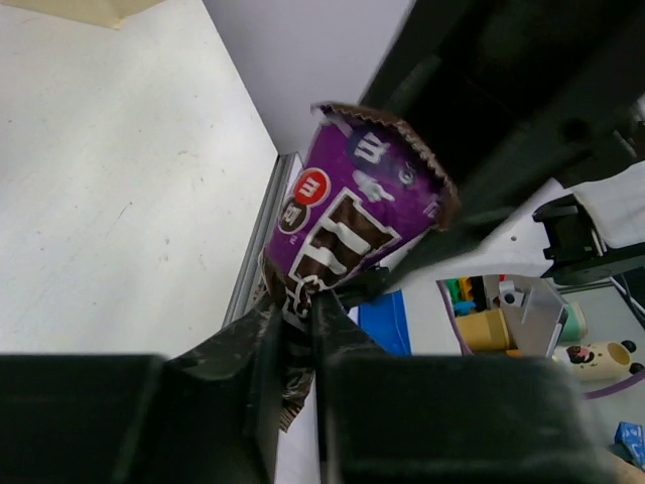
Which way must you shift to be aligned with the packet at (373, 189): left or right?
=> right
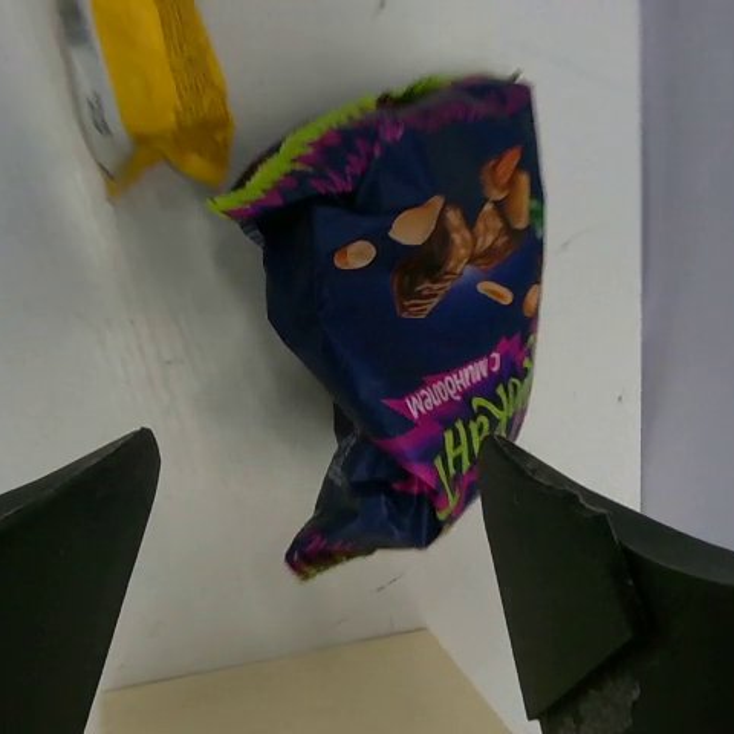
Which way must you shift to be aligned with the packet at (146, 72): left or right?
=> left
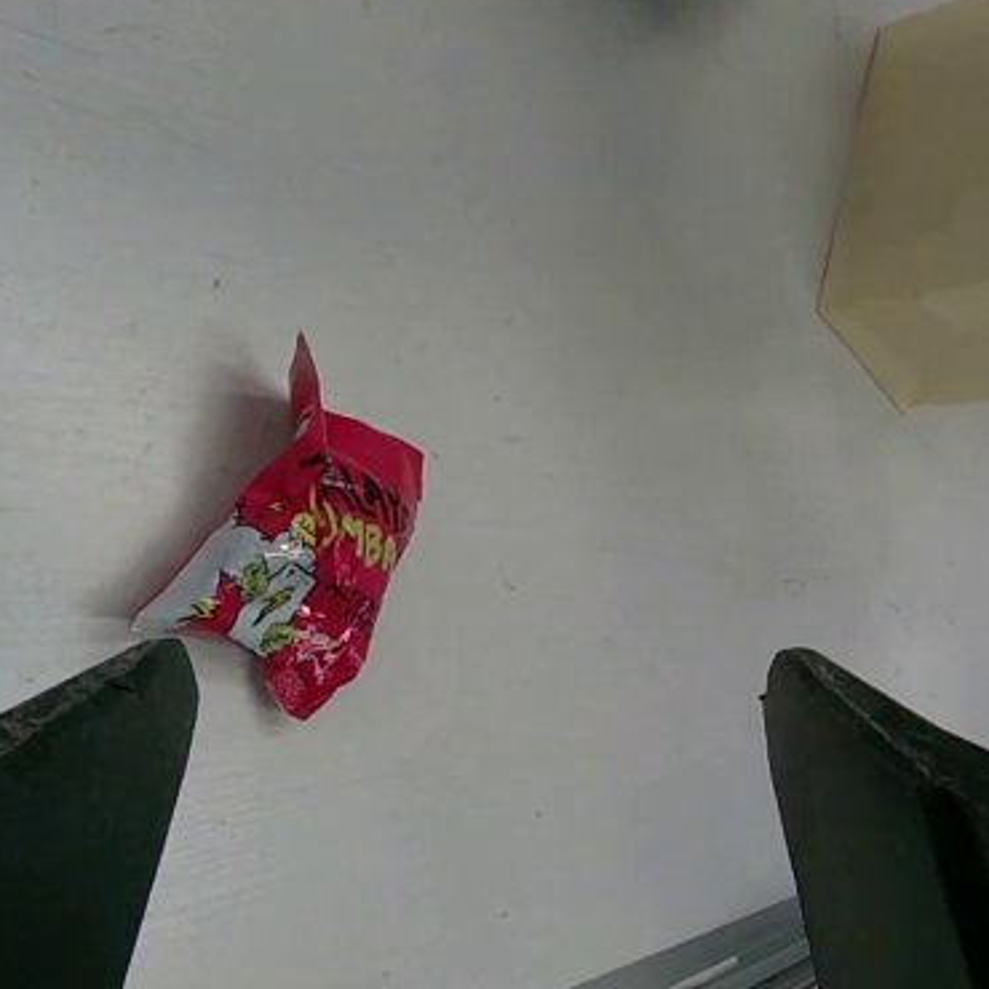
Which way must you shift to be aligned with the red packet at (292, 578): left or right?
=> left
